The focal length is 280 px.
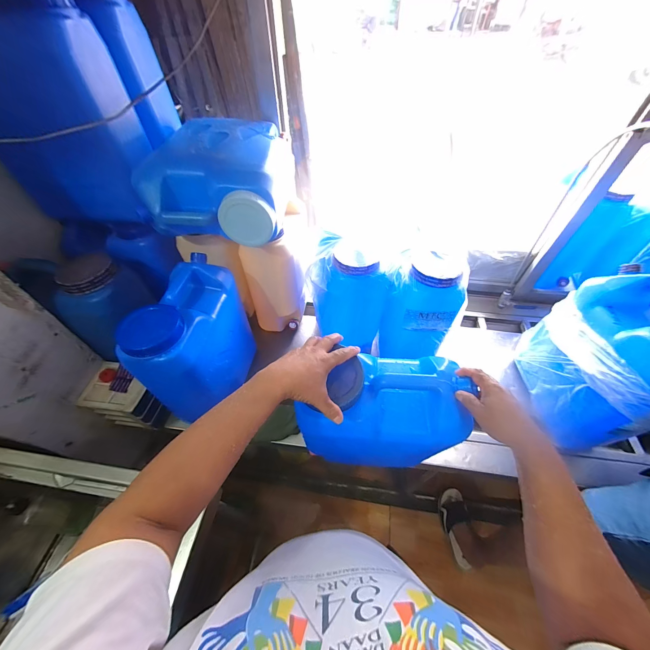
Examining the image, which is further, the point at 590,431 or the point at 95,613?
the point at 590,431

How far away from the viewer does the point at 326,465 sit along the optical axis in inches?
55.77

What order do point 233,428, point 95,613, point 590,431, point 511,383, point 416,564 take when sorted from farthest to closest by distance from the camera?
point 416,564 > point 511,383 > point 590,431 > point 233,428 > point 95,613

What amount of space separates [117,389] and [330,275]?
692mm

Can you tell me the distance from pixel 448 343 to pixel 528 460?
0.921 meters

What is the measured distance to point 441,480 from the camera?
1358 millimetres

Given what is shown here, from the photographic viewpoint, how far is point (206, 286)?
0.742 metres

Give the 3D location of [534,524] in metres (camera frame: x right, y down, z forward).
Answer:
(0.263, 0.250, 0.350)

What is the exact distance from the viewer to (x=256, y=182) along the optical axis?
0.636 m

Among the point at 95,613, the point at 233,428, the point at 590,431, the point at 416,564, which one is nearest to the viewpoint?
the point at 95,613

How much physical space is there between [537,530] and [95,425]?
1.068 meters

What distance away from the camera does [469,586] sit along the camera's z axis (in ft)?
3.680

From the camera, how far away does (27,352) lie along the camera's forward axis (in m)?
0.661

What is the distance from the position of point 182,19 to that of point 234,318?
3.820ft

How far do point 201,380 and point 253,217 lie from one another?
392 mm

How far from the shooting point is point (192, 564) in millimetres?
492

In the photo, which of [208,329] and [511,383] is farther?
[511,383]

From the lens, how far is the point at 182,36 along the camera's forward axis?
3.504 ft

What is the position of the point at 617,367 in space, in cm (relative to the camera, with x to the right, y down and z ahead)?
(66.3, 9.6, 63.4)

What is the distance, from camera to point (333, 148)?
154.2 cm

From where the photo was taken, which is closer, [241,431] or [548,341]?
[241,431]

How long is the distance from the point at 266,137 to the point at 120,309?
620mm

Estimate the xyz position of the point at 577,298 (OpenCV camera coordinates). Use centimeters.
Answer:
(67.9, -7.2, 75.2)
